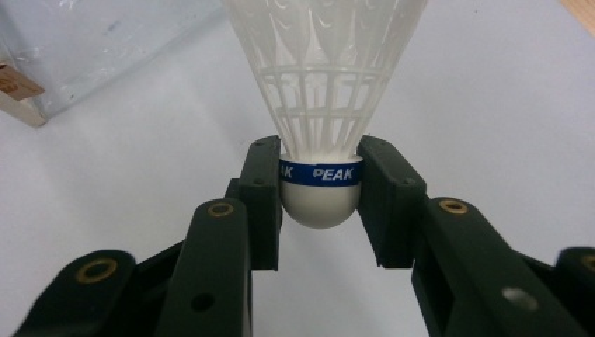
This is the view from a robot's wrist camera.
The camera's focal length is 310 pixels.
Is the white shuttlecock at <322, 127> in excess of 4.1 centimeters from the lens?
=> yes
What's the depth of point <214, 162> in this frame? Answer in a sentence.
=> The camera is 22.1 centimeters from point <214, 162>.
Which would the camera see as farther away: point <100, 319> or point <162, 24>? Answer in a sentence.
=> The more distant is point <162, 24>.
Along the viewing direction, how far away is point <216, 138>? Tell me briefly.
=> About 22.3 centimeters from the camera.
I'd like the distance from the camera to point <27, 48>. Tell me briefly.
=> Close to 23.8 centimeters.
